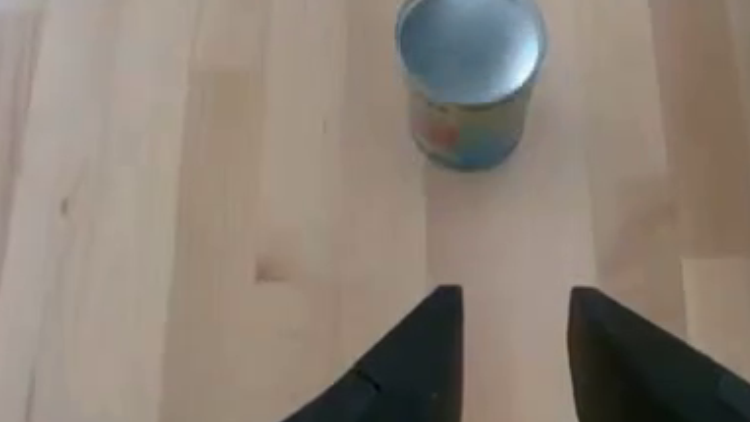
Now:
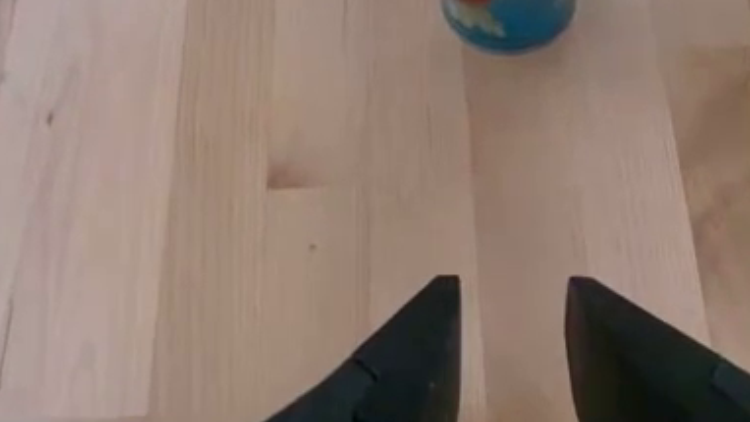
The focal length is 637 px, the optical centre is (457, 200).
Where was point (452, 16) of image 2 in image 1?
[419, 141]
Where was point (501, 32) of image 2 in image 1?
[458, 160]
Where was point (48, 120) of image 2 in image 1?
[63, 210]
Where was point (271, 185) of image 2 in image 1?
[260, 278]
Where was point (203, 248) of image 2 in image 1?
[201, 332]
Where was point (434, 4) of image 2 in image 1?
[402, 127]
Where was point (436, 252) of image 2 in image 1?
hidden
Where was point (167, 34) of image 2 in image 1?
[170, 134]
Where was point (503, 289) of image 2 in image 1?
hidden
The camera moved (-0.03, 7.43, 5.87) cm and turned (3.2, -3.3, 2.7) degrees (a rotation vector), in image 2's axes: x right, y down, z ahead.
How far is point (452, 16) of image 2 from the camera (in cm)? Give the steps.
Same point in image 1: (419, 141)
Lens distortion: small
Without the rotation = (419, 141) rotated by (-3.2, 3.3, -2.7) degrees = (454, 178)
Parallax in y = 178 - 16 = 162 px
Pixels from centre = 178 - 200 = -22 px
Depth = (focal length · move down - pixels from centre · move ahead) / parallax = (637 · 7.43 - (-22) · 5.87) / 162 = (4732.91 - (-129.14)) / 162 = 4862.05 / 162 = 30.0 cm
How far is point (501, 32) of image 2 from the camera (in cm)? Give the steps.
Same point in image 1: (458, 160)
Lens distortion: small
Without the rotation = (458, 160) rotated by (-3.2, 3.3, -2.7) degrees = (494, 195)
Parallax in y = 195 - 32 = 163 px
Pixels from centre = 195 - 200 = -5 px
Depth = (focal length · move down - pixels from centre · move ahead) / parallax = (637 · 7.43 - (-5) · 5.87) / 163 = (4732.91 - (-29.35)) / 163 = 4762.26 / 163 = 29.2 cm
